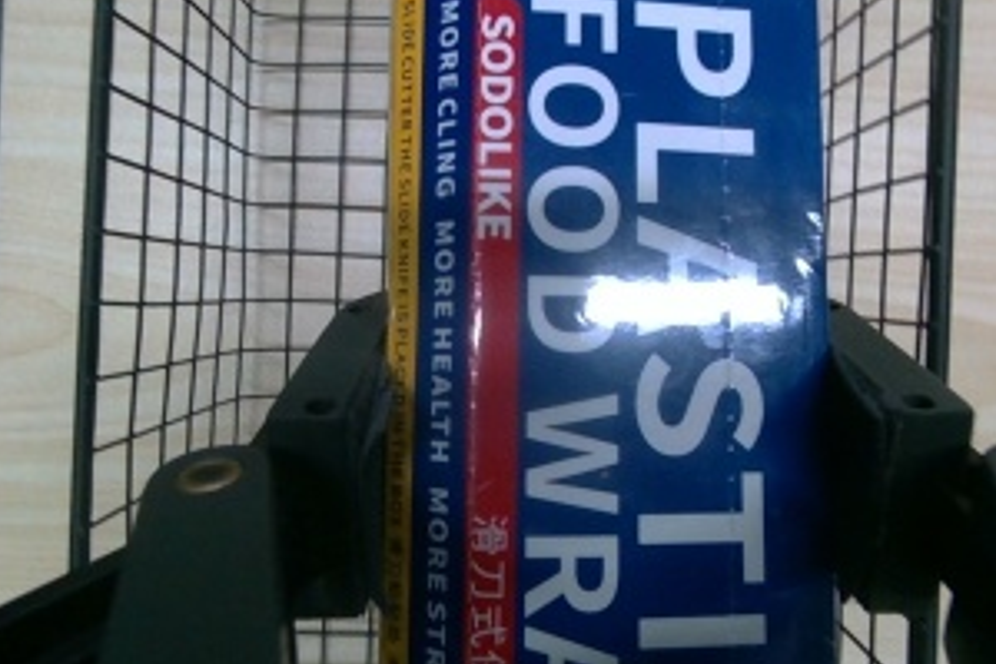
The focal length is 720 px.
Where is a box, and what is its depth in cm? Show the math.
Pixel: (609, 566)
Edge pixels: (393, 295), (821, 295)
Size in the image = 821 - 393 = 428 px
True size ≈ 4.8 cm
Distance = focal length · true size / size in the image = 720 · 4.8 / 428 = 8.1 cm
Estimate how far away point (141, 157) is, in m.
0.195
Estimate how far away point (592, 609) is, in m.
0.075
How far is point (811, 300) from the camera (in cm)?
8.1
